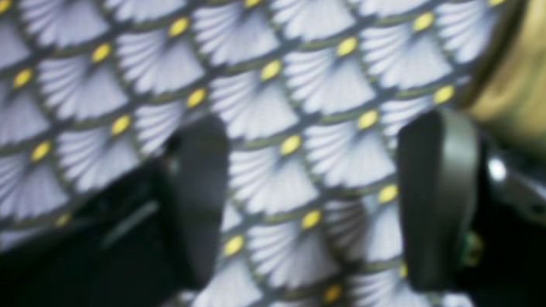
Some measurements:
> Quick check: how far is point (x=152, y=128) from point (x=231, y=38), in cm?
Around 4.2 cm.
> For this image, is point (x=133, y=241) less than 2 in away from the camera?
nope
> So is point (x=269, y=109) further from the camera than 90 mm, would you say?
yep
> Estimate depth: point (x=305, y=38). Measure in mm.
About 149 mm.
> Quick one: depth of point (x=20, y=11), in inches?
Depth: 6.4 in.
